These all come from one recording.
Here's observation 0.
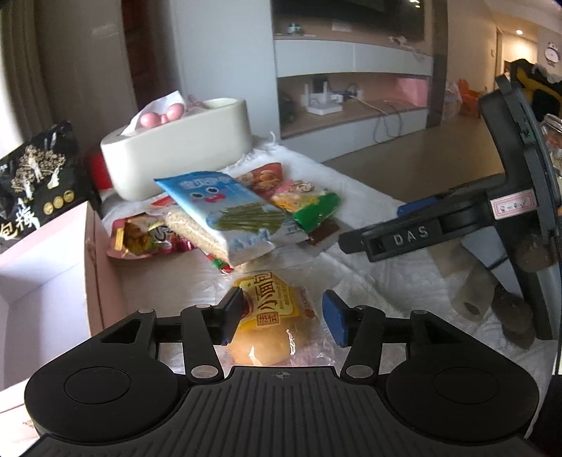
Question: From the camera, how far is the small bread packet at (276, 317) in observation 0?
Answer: approx. 13.0 centimeters

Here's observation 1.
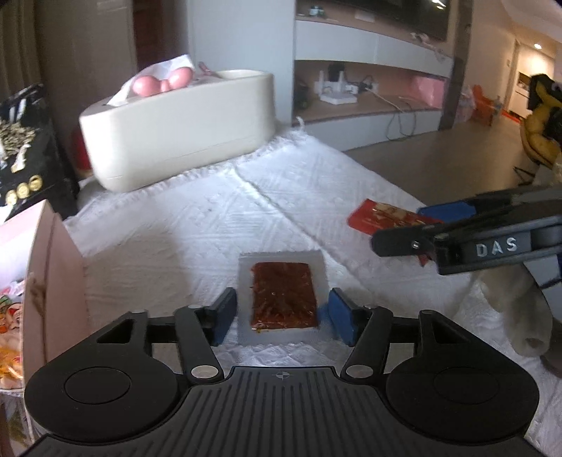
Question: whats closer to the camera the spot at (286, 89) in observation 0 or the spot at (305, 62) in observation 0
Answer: the spot at (305, 62) in observation 0

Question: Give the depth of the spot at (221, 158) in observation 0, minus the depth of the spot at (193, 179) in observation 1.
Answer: 11.5 centimeters

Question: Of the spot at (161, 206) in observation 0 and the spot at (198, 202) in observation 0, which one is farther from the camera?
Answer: the spot at (161, 206) in observation 0

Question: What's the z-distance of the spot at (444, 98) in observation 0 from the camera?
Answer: approx. 202.6 centimeters

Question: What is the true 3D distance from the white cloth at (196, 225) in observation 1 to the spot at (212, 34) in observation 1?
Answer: approx. 87.9 centimeters

